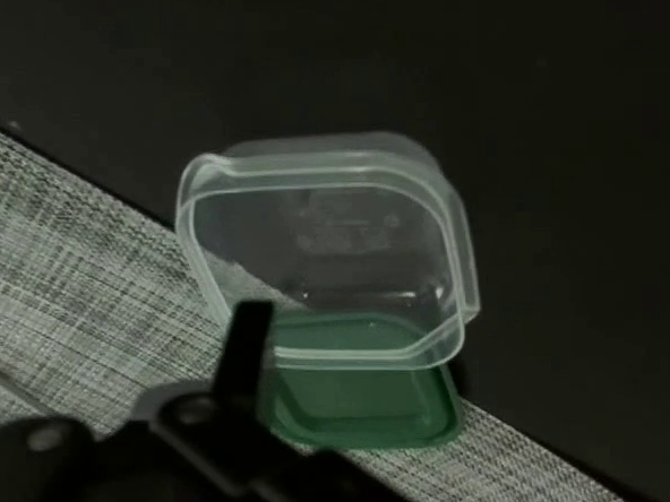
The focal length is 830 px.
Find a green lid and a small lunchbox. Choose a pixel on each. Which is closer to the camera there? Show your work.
Green lid: at (357, 410), depth ≈ 36.6 cm
Small lunchbox: at (334, 240), depth ≈ 29.2 cm
Depths: 29.2 < 36.6
Closer to the camera: small lunchbox
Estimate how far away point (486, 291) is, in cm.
30.3
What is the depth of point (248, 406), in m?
0.126
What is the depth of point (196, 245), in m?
0.305
